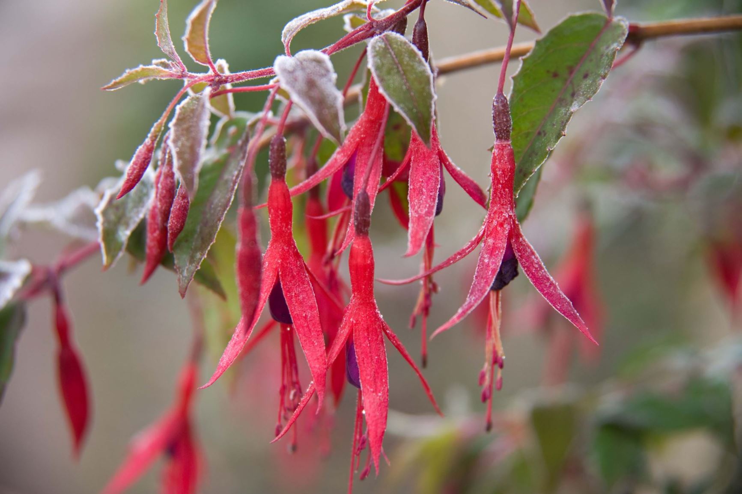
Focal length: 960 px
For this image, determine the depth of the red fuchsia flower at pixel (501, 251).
0.138 metres.
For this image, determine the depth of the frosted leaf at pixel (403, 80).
0.136 metres.
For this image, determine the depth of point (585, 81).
0.159 metres.
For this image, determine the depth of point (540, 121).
0.157 metres.
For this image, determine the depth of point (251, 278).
0.137 metres.
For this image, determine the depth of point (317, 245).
0.177 metres.
